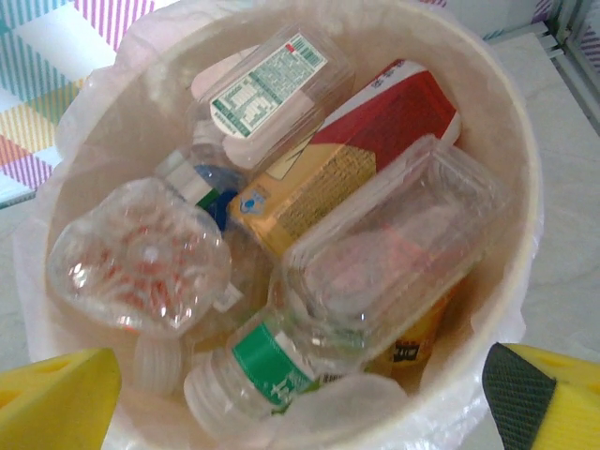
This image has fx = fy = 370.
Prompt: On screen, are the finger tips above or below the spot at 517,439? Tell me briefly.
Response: The finger tips appear above the spot at 517,439 in the photo.

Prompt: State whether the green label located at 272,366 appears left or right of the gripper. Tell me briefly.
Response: Looks like left.

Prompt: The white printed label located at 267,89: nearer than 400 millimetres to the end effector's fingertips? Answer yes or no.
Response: Yes

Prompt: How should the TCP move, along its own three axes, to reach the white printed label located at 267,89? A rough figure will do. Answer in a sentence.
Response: The fingertips will meet the white printed label located at 267,89 after a gripper-frame move of 19 millimetres to the left, 49 millimetres up and 163 millimetres forward.

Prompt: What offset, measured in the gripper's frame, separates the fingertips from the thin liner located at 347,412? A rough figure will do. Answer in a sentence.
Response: I'd say 17 millimetres to the right, 49 millimetres down and 23 millimetres forward.

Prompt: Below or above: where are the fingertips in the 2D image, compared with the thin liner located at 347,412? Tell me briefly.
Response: The fingertips appear above the thin liner located at 347,412 in the 2D image.

